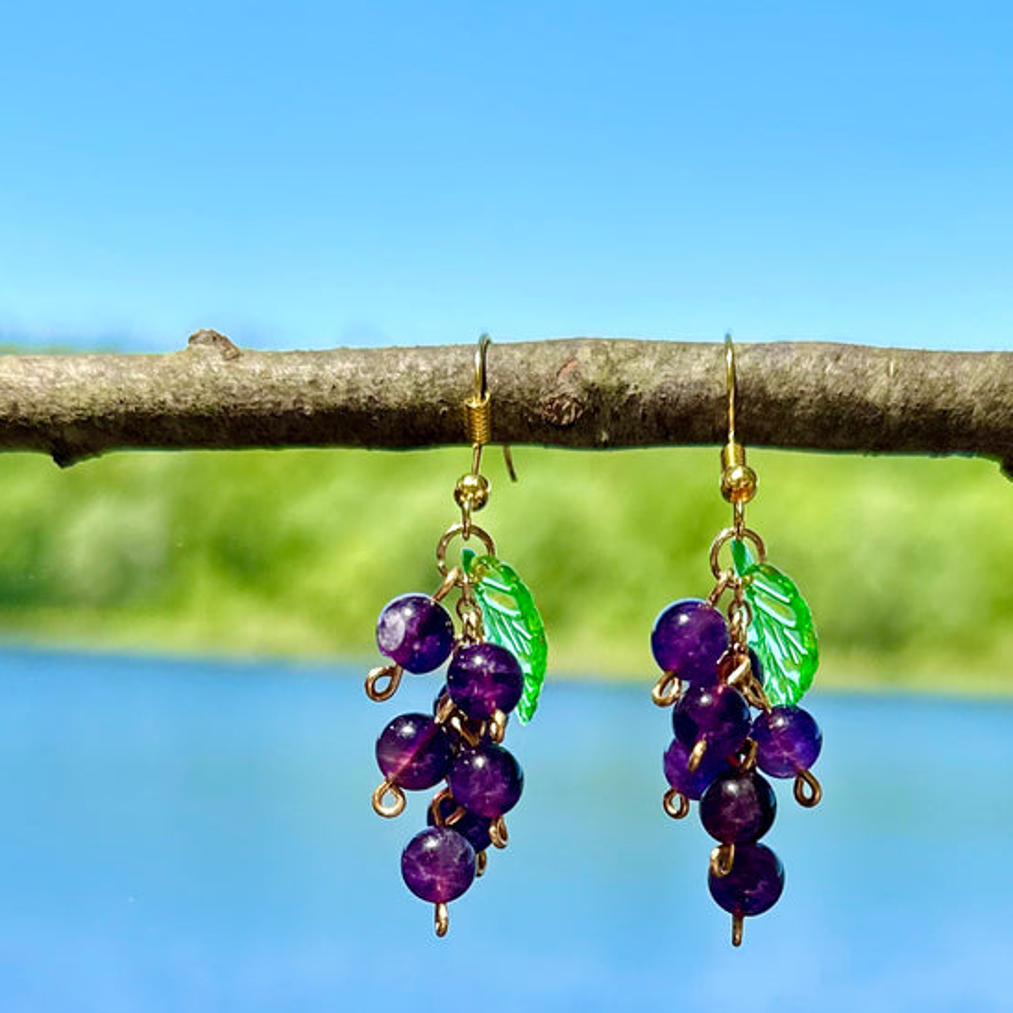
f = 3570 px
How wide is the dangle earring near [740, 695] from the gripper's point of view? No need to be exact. 13 millimeters
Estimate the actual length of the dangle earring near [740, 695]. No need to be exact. 52 millimeters
